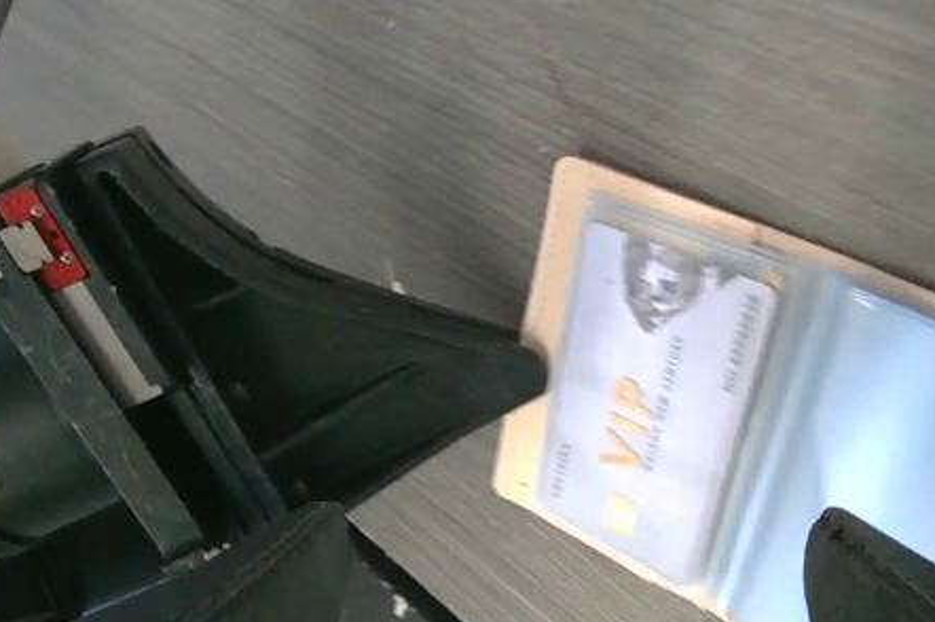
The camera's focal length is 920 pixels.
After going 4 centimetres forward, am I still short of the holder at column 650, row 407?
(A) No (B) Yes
B
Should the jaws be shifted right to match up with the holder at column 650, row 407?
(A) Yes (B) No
A
